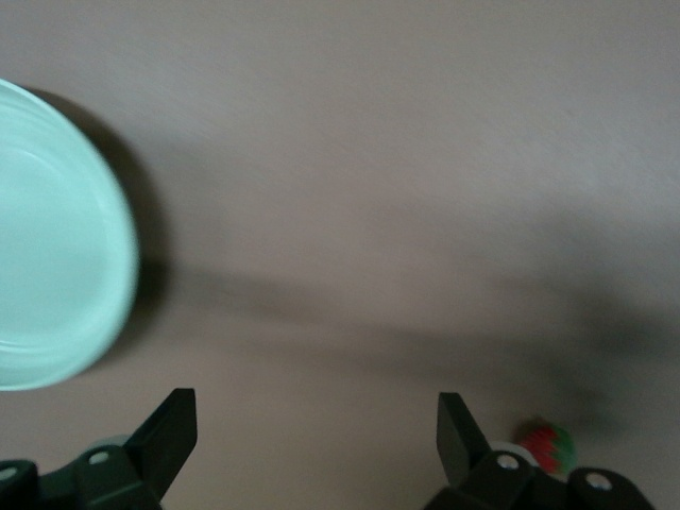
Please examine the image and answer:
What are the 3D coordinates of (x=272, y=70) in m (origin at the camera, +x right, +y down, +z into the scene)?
(-0.042, -0.113, 0.245)

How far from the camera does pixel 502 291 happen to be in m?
0.272

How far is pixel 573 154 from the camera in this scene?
25.1cm

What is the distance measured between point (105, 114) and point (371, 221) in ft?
0.582

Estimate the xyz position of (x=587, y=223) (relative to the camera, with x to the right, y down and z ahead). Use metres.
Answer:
(0.155, -0.023, 0.260)

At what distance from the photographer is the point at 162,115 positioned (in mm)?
252

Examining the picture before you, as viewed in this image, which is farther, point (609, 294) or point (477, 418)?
point (477, 418)

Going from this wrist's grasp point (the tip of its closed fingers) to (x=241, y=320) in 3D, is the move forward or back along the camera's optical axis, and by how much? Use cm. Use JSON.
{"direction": "forward", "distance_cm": 11.6}

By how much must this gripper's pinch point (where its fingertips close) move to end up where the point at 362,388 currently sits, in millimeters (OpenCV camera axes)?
(24, 28, 126)

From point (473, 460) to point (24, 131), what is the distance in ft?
0.979

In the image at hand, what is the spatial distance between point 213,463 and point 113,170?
22.1 centimetres

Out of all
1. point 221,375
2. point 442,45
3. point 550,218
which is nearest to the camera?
point 442,45

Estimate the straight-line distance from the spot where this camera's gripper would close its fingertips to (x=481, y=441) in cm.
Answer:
6.9

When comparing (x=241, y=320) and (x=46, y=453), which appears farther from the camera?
(x=46, y=453)

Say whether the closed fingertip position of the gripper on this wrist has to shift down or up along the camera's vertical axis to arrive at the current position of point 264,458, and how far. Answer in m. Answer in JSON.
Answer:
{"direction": "down", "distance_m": 0.086}

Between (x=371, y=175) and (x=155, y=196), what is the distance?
138mm

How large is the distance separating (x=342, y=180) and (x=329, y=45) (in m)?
0.079

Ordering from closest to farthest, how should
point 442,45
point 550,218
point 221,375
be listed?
point 442,45, point 550,218, point 221,375

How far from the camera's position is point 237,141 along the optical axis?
25.4 cm

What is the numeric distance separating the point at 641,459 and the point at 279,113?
1.152 ft

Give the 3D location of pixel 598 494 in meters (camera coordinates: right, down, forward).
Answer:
(0.057, 0.053, 0.092)

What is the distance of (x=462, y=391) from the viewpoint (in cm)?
28.9

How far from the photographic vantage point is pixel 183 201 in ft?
0.862

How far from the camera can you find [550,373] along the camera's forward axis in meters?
0.284

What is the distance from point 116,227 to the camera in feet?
0.837

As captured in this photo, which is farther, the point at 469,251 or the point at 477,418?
the point at 477,418

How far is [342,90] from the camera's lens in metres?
0.246
